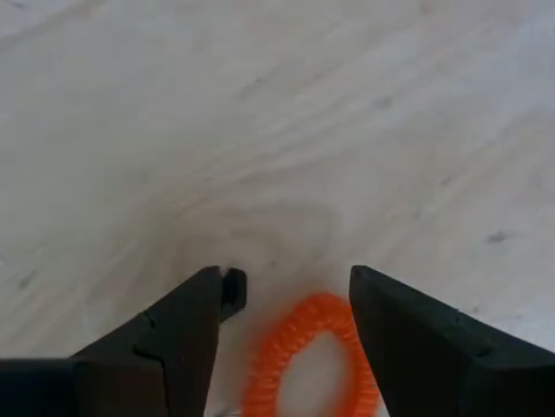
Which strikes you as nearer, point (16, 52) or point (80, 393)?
point (80, 393)

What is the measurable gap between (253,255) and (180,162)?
0.037 m

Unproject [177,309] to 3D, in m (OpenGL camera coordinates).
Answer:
(-0.020, -0.021, -0.074)

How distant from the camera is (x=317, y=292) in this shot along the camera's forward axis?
5.00 inches

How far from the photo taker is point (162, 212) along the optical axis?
112 millimetres

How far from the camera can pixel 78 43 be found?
102 millimetres

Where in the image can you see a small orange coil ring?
(313,355)

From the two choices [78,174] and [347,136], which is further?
[347,136]

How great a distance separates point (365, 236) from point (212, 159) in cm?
5.8

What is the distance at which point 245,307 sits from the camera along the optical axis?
121 millimetres

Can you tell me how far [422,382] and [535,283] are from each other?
106mm

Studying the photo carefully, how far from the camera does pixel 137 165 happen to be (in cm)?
10.9

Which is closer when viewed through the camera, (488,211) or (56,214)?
(56,214)

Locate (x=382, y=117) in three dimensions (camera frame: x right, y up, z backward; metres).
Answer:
(0.035, 0.030, -0.128)

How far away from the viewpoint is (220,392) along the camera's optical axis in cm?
12.1

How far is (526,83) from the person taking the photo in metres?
0.141

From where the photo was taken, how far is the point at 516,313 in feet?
0.488
